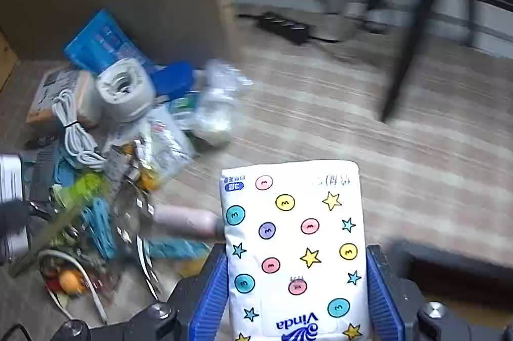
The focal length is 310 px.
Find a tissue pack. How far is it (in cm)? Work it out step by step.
Position in the image: (296, 258)
Edges: (227, 263), (365, 252)
Apparent size = sqrt((365 - 227)^2 + (263 - 252)^2) = 138 px
Physical size ≈ 5.0 cm
Distance from the camera = focal length * physical size / apparent size = 310 * 5.0 / 138 = 11.2 cm
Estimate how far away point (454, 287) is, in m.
0.17
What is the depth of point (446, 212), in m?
0.21
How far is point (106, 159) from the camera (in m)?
0.24
